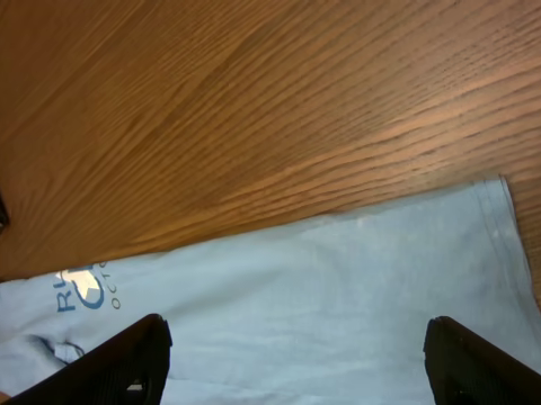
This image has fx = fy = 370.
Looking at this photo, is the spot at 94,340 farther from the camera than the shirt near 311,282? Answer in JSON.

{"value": true}

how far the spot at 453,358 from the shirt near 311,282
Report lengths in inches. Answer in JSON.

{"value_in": 9.1}

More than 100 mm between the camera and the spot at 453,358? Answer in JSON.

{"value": false}

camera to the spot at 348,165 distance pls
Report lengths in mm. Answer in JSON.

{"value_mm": 281}

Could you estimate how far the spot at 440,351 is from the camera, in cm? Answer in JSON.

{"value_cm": 8.4}

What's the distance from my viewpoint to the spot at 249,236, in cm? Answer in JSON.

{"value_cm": 33.6}

